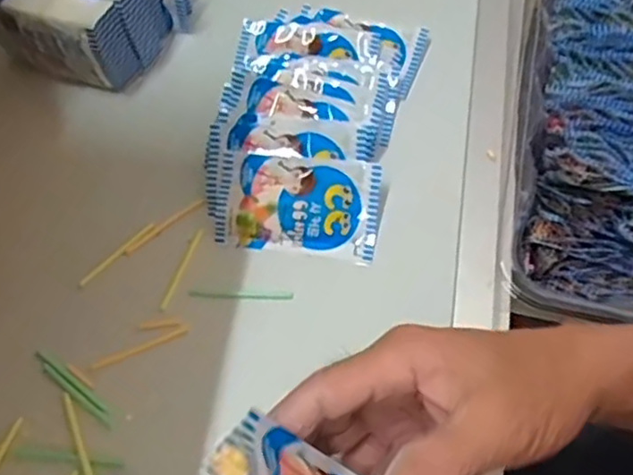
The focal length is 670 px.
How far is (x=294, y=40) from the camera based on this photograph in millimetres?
500

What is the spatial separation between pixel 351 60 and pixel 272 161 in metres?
0.111

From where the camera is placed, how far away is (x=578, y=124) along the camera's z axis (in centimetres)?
52.9

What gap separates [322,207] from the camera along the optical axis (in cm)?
43.0

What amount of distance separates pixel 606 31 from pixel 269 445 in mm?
462

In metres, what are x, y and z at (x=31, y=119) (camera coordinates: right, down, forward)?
(-0.246, -0.102, 0.580)

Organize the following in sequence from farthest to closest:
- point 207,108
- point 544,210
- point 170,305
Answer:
point 207,108
point 544,210
point 170,305

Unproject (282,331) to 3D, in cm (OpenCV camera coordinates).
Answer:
(-2.1, 5.8, 41.0)

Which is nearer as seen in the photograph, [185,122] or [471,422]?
[471,422]

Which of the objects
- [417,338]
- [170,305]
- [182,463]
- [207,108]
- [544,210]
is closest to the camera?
[417,338]

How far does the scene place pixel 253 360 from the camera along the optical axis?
39.9cm

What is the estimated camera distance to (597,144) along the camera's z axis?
521 mm

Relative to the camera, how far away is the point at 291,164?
0.437 m

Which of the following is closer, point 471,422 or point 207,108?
point 471,422

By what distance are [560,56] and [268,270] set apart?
31.3 centimetres

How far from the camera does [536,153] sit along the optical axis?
51.9 cm

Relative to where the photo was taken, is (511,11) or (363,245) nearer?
(363,245)

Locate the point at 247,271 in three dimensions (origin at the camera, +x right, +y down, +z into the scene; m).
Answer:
(-0.044, 0.021, 0.421)

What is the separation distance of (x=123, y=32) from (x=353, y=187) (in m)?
0.198

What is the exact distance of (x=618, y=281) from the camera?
48.7 centimetres

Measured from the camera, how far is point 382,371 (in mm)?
271

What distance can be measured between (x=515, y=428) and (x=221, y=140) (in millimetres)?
274

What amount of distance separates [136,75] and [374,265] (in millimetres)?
240
